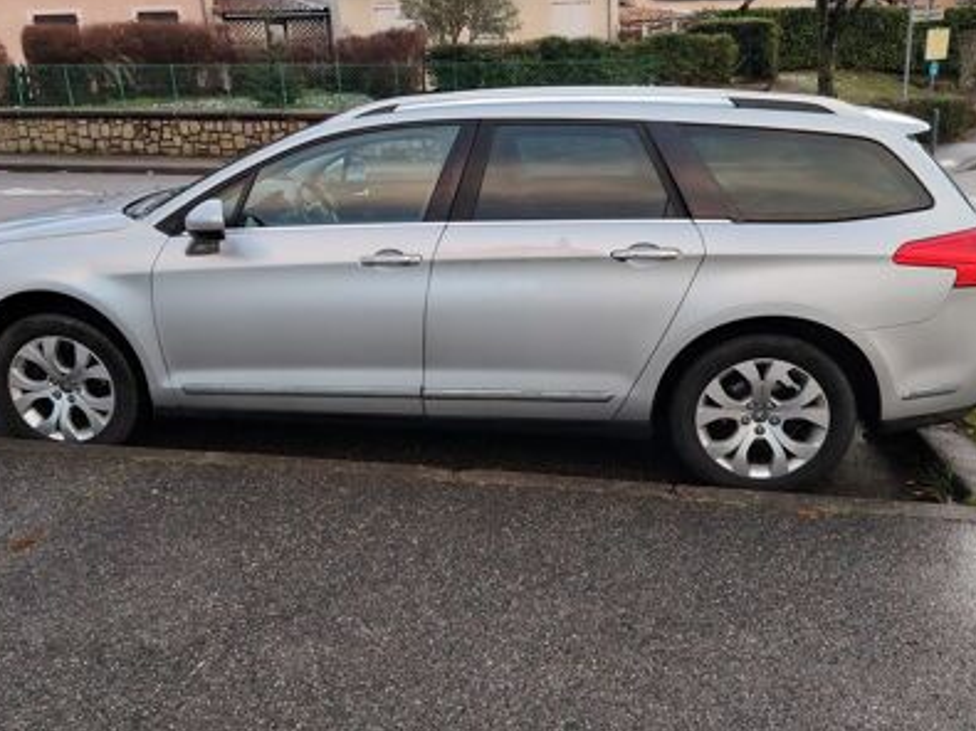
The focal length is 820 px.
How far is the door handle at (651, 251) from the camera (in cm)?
287.3
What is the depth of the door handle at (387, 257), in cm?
302.9
